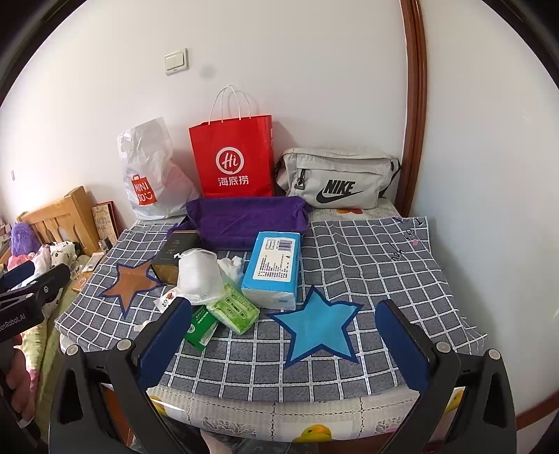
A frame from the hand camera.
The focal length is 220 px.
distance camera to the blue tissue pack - 0.35 metres
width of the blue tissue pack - 0.09 metres
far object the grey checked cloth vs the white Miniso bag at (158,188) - the white Miniso bag
